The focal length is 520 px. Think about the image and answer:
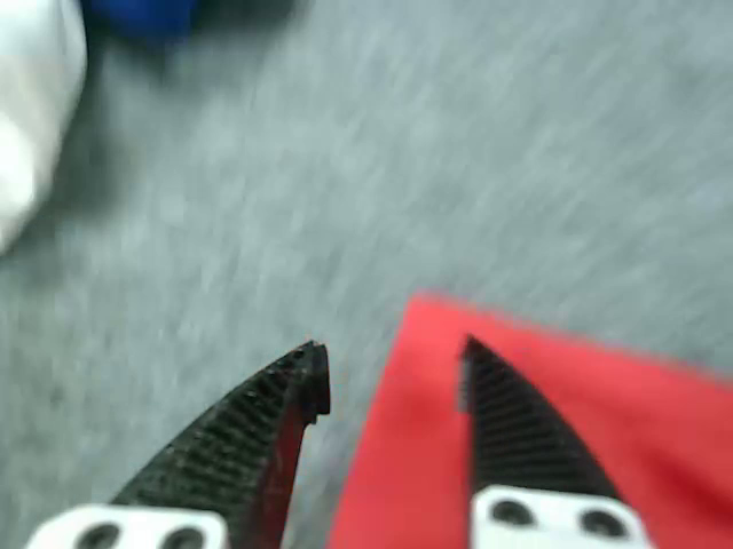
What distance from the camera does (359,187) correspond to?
0.17 metres

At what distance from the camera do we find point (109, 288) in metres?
0.17

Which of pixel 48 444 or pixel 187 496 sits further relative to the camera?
pixel 48 444

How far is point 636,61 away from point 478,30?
5.3cm

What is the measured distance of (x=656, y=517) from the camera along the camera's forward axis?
13.3 centimetres

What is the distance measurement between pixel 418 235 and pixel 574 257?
48 millimetres

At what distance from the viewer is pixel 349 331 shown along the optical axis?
16.1cm

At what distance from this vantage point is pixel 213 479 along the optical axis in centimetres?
8.5

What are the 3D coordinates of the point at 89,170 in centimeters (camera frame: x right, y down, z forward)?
(-9.4, -3.3, 18.1)

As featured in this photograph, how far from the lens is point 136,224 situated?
0.17 metres

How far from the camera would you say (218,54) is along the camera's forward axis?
0.618ft

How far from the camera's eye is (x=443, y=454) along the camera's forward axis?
15.0 cm

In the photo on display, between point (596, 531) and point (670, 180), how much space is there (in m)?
0.13

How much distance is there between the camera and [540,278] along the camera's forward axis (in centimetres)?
16.0

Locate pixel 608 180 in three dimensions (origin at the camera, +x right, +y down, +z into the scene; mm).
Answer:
(79, -28, 166)

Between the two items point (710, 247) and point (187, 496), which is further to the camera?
point (710, 247)

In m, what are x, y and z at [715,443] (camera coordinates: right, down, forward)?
(0.096, 0.048, 0.141)

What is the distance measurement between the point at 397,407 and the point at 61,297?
0.11 meters

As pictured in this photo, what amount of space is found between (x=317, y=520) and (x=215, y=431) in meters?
0.07

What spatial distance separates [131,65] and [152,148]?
35mm

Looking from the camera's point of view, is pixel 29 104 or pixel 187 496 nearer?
pixel 187 496
